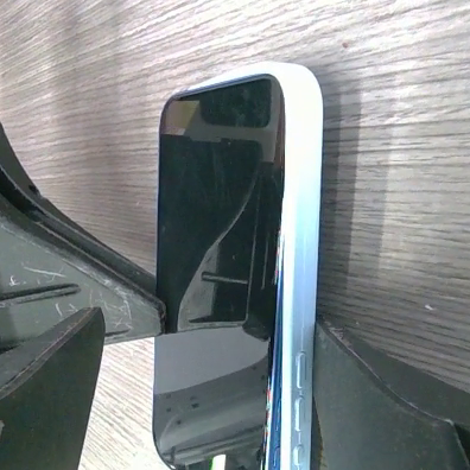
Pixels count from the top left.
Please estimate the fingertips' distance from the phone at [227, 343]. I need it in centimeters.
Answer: roughly 1.0 centimeters
